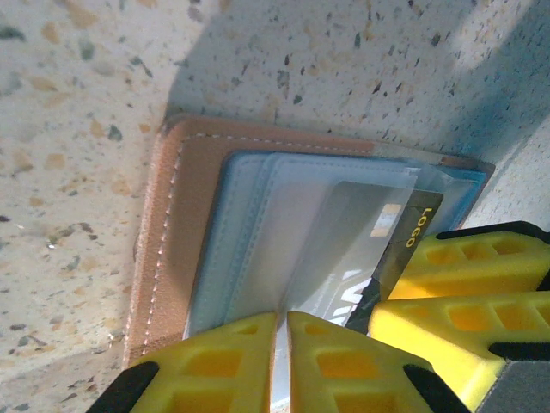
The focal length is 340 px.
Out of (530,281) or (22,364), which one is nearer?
(22,364)

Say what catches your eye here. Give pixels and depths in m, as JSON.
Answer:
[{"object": "card holder", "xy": [168, 233], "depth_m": 0.063}]

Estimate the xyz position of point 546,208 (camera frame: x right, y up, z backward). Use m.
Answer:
(0.270, -0.003, -0.330)

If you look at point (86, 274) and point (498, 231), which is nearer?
point (86, 274)

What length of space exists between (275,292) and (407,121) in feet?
0.209

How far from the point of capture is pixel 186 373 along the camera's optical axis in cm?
6.4

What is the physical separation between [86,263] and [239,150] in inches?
1.38

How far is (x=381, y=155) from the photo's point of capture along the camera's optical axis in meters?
0.095

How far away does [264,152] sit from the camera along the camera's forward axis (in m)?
0.066

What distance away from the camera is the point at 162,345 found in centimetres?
7.7

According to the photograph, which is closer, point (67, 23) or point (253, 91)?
point (67, 23)

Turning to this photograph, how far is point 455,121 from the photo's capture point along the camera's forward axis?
0.119 m

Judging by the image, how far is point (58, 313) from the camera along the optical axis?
0.205 ft

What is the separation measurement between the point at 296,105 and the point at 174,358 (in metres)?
0.057

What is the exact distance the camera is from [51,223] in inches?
2.11

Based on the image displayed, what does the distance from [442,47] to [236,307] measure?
8.9 cm

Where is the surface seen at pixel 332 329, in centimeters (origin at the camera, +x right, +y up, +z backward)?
(1.3, -2.9, -7.8)

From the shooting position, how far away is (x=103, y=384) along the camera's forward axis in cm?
8.0
